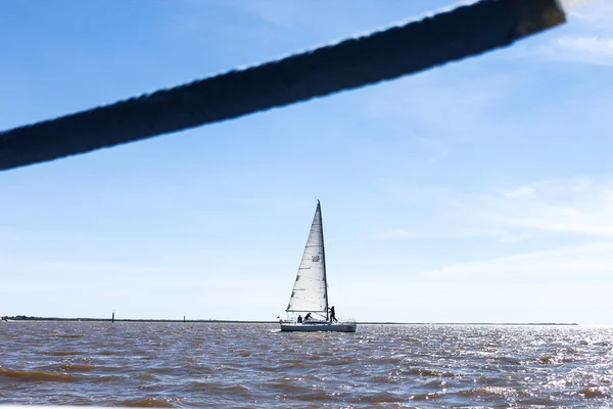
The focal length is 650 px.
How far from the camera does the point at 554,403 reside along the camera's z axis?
1252 centimetres

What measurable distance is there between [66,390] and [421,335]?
54.1m

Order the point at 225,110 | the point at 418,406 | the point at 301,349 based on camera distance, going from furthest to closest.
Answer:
1. the point at 301,349
2. the point at 418,406
3. the point at 225,110

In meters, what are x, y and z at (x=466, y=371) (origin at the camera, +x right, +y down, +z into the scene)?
(4.49, 4.69, 18.28)

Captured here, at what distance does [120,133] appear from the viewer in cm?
202

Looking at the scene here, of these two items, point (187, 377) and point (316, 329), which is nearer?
point (187, 377)

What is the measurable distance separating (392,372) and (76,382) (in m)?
8.18

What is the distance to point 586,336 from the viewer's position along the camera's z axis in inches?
2923

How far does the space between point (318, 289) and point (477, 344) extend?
59.0 ft

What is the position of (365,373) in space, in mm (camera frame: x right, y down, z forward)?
(1571, 4521, 17406)

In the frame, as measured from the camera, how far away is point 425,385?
14.9m

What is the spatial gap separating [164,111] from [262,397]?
11.7 m

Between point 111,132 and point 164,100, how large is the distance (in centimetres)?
25

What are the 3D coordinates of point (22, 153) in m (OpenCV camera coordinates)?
(-0.98, -0.17, 2.25)

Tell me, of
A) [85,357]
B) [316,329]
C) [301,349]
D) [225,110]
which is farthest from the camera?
[316,329]

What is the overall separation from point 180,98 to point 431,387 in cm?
1400

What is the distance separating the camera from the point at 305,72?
5.56 ft

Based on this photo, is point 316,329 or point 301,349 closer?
point 301,349

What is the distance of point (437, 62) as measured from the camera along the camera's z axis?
158 centimetres

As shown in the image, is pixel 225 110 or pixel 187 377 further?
pixel 187 377

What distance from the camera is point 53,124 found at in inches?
83.0

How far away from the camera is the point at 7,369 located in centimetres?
1683

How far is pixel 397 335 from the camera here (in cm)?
6247
